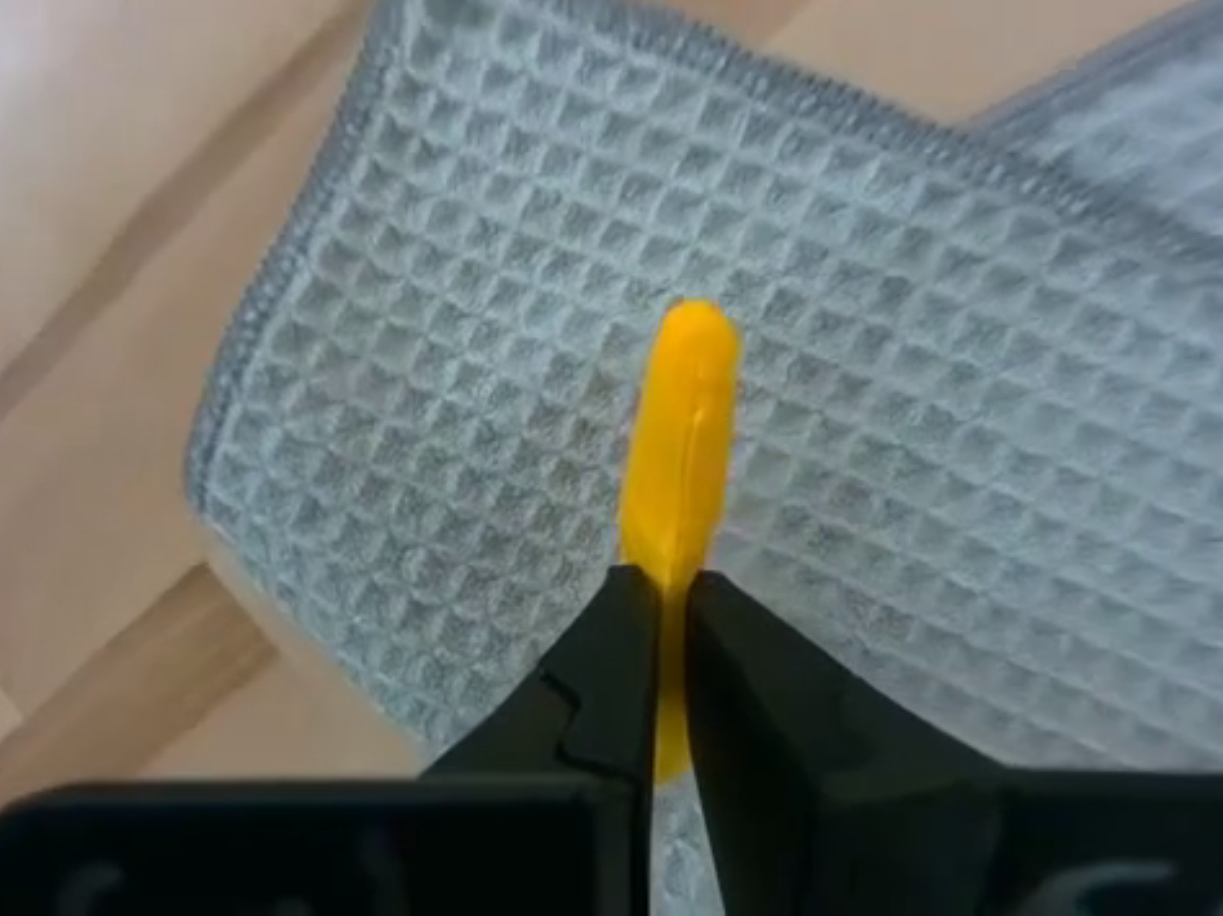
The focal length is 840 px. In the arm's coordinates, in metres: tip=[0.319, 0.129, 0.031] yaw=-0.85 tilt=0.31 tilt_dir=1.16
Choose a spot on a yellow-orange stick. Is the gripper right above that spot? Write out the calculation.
Yellow-orange stick: at (677, 452)
Spot straight below the gripper: (680, 528)
Error right in the image ≈ 0.002 m
Error up in the image ≈ 0.020 m
Image right, in the arm's axes = (cos(yaw), sin(yaw)) = (cos(-0.85), sin(-0.85)) = (0.660, -0.751)
Image up, in the arm's axes = (-sin(yaw), cos(yaw)) = (0.751, 0.660)
Move = error right × image right + error up × image up = 0.002 × (0.660, -0.751) + 0.020 × (0.751, 0.660) = (0.016, 0.012) m
New position = tip + move = (0.319, 0.129) + (0.016, 0.012) = (0.335, 0.141) m
Length of the move = √(0.016² + 0.012²) = 0.02000 m
Lined up (within 0.02 m)? 0.02000 ≥ 0.02, so no
